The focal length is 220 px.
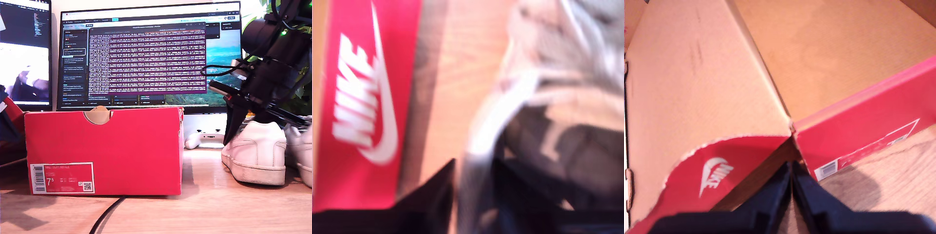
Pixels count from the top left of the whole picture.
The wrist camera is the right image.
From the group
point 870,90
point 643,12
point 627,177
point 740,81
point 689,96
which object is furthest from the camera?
point 643,12

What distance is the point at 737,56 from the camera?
13.7 cm

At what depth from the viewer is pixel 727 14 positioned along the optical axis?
0.514ft

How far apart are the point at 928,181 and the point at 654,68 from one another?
0.28 metres

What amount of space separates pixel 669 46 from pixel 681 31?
23mm

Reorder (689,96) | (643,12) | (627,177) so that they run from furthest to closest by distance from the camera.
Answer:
1. (643,12)
2. (627,177)
3. (689,96)

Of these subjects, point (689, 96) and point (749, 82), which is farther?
point (689, 96)

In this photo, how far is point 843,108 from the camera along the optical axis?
3.98 inches

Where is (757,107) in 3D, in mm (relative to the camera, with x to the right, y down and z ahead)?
(-15, -7, 117)

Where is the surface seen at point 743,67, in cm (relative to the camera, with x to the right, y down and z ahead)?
(-2.5, -3.2, 13.1)

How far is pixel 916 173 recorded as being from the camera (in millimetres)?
193

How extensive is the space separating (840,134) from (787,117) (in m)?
0.04

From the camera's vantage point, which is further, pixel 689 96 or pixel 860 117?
pixel 689 96

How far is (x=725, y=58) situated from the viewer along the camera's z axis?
0.14 metres

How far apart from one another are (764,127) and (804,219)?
0.05 m

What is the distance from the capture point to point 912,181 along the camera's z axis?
0.626ft

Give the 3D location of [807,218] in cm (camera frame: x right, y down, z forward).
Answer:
(0.8, 3.6, 8.3)

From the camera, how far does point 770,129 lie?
0.11 m

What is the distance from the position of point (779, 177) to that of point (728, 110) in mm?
52

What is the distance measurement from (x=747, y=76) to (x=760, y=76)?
0.01 m

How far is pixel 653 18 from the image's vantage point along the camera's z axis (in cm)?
26.9

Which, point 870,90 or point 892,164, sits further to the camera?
point 892,164

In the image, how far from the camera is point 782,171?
11.5cm
